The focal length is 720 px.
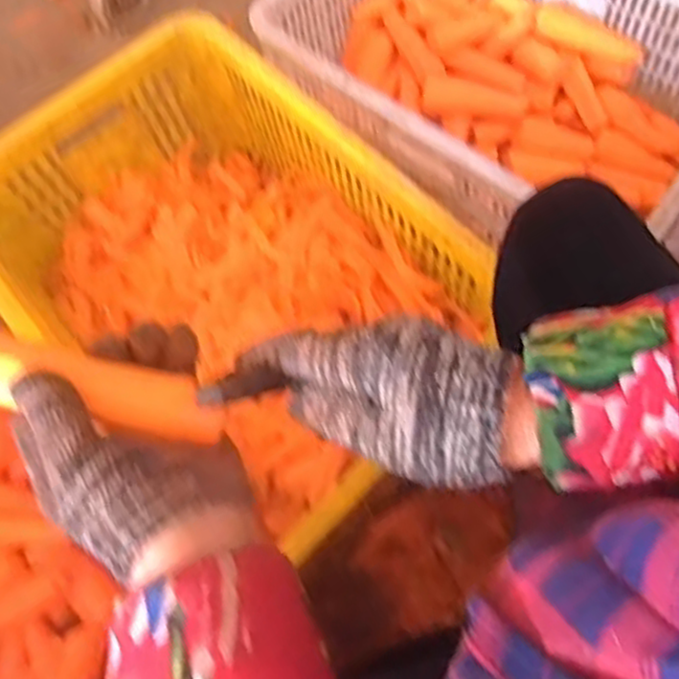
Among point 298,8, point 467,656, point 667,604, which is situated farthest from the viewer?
point 298,8

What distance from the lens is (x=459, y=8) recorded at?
93.8 centimetres

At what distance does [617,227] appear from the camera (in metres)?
0.53

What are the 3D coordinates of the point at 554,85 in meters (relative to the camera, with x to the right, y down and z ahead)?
(0.292, -0.343, 0.913)

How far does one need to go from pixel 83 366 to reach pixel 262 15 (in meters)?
0.58

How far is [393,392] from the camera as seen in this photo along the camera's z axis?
328mm

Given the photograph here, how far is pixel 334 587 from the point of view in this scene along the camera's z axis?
0.85 meters

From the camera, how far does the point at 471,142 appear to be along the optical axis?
0.93m

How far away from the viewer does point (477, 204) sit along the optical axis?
0.82 metres

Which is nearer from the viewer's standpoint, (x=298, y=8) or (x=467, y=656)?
(x=467, y=656)

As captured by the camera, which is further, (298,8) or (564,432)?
(298,8)

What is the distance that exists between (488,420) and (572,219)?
0.914 ft

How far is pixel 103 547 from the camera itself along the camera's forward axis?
0.33 m

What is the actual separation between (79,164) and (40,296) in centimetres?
16.3

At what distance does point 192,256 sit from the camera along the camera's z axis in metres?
0.82

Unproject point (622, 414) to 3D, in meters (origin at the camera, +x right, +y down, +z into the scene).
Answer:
(0.119, 0.028, 0.310)

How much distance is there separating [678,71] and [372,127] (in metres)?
0.41

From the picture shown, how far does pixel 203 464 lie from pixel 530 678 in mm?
159

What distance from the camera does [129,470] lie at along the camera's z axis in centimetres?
32.8

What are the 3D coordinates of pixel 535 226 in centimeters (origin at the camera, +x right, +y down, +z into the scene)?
(15.4, -9.0, 54.9)

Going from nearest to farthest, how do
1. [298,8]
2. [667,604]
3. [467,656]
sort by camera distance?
1. [667,604]
2. [467,656]
3. [298,8]

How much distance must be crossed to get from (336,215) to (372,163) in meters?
0.12

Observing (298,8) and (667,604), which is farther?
(298,8)
